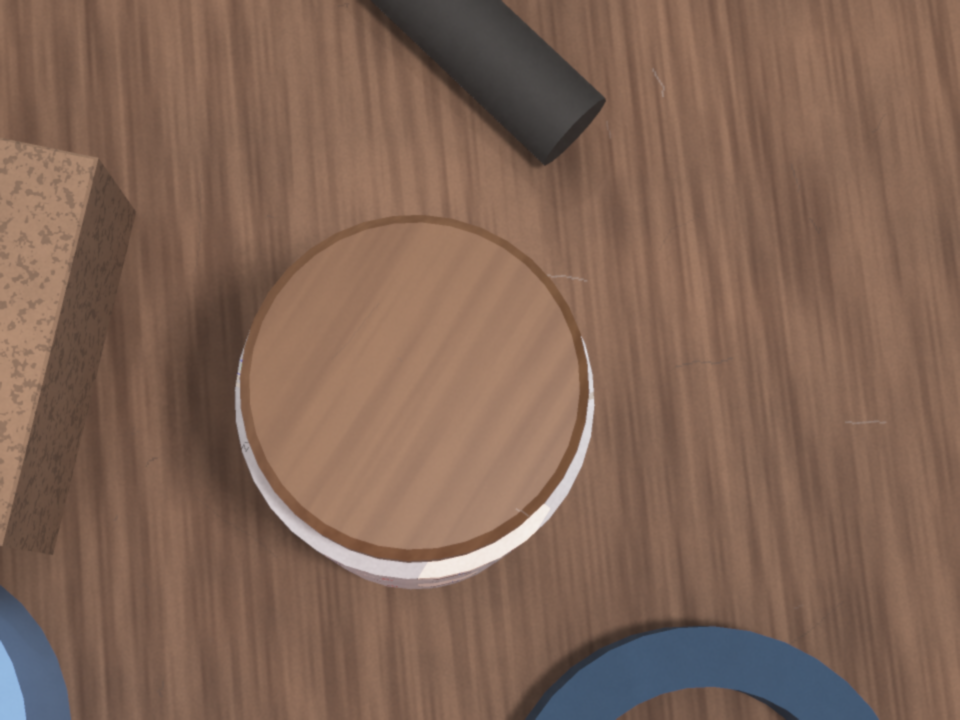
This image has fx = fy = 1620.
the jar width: 7.0 centimetres
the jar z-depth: 30.0 centimetres
